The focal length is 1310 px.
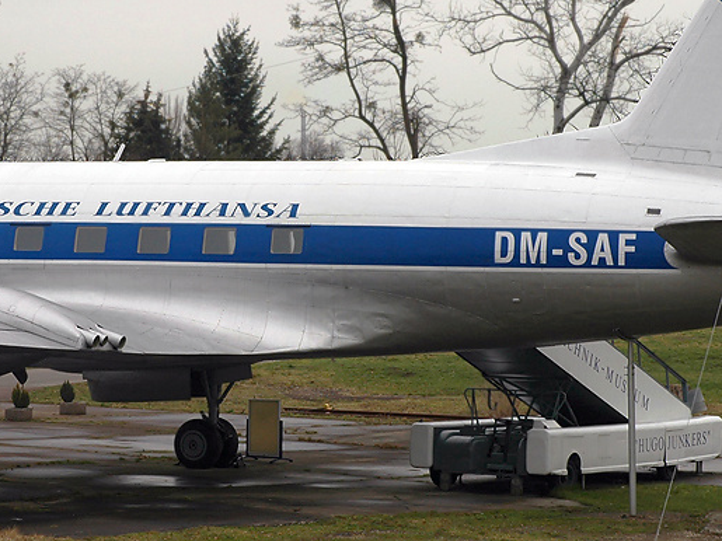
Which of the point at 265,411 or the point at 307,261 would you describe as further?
the point at 265,411

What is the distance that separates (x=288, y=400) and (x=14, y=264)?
17115 millimetres

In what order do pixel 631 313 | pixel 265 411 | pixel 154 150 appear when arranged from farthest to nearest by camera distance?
pixel 154 150
pixel 265 411
pixel 631 313

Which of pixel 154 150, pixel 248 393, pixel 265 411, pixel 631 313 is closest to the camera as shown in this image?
pixel 631 313

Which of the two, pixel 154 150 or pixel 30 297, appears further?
pixel 154 150

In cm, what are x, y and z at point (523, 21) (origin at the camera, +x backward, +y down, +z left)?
(-5610, -1057, -688)

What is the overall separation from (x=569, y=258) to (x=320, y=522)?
4.64 m

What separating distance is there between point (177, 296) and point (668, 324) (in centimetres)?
675

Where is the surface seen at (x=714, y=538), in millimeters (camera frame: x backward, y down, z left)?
(-15838, 3175, -4169)

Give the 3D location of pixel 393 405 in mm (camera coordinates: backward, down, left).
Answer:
(-34493, 3538, -834)

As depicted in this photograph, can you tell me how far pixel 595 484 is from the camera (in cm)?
2087

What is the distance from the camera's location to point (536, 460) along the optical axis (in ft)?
62.9

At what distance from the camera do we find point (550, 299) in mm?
17161

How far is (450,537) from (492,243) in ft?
12.9

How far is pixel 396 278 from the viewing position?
697 inches

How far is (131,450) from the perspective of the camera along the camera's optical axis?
25.1 metres

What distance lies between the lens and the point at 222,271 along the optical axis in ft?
60.8

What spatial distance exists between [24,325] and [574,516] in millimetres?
7714

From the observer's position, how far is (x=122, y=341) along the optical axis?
1743 cm

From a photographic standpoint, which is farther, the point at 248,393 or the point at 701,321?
the point at 248,393

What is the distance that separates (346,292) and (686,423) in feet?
22.6

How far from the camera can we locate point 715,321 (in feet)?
55.1

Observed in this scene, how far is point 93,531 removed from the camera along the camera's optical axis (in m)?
15.9
